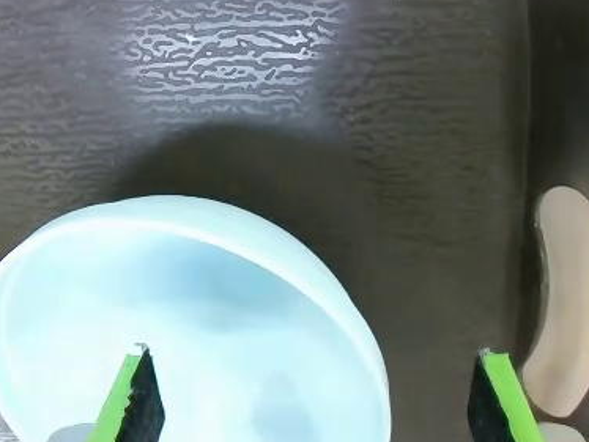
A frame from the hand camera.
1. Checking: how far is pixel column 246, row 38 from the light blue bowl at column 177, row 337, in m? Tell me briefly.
Somewhere around 0.095 metres.
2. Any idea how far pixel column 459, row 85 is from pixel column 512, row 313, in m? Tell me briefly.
roughly 0.079 metres
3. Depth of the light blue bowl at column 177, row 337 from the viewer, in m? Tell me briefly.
Roughly 0.179 metres from the viewpoint.
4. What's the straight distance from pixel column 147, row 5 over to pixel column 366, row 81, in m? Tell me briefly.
The distance is about 0.063 metres.
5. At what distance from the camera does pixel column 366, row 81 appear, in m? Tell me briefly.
I'd say 0.150 metres.
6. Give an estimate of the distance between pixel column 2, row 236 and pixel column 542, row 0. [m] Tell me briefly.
0.188 metres or so.
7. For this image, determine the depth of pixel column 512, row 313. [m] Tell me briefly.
The depth is 0.178 metres.
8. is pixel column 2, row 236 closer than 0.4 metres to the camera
Yes
